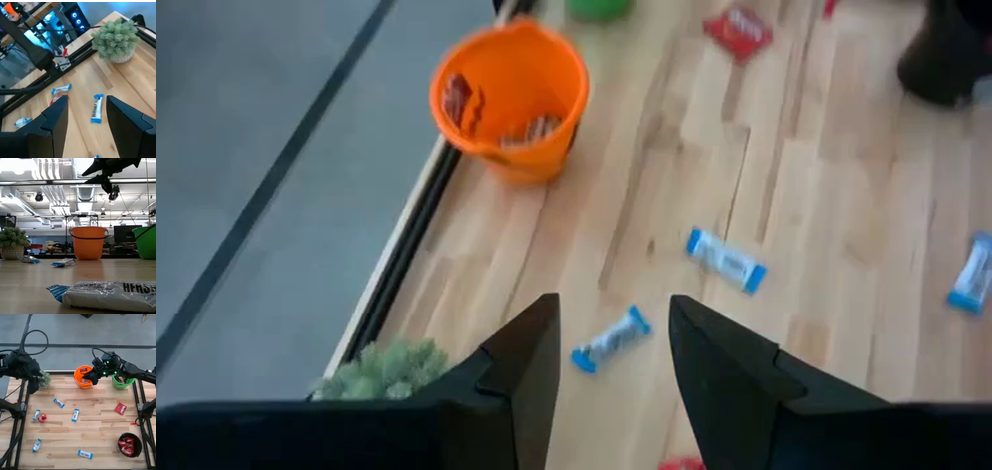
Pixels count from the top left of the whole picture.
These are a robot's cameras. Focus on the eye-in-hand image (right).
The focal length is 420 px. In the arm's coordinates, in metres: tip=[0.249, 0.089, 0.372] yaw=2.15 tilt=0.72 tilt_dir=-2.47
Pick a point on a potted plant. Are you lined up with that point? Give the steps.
Potted plant: pixel (386, 372)
Where the gripper would land, going straight down: (616, 382)
Error right in the image: about -0.197 m
Error up in the image: about 0.002 m
Image right, in the arm's axes = (cos(yaw), sin(yaw)) = (cos(2.15), sin(2.15)) = (-0.547, 0.837)
Image up, in the arm's axes = (-sin(yaw), cos(yaw)) = (-0.837, -0.547)
Move = error right * image right + error up * image up = -0.197 * (-0.547, 0.837) + 0.002 * (-0.837, -0.547) = (0.106, -0.166) m
New position = tip + move = (0.249, 0.089) + (0.106, -0.166) = (0.355, -0.077) m
Length of the move = sqrt(0.106^2 + (-0.166)^2) = 0.197 m
Lined up (within 0.02 m)? 0.197 >= 0.02, so no
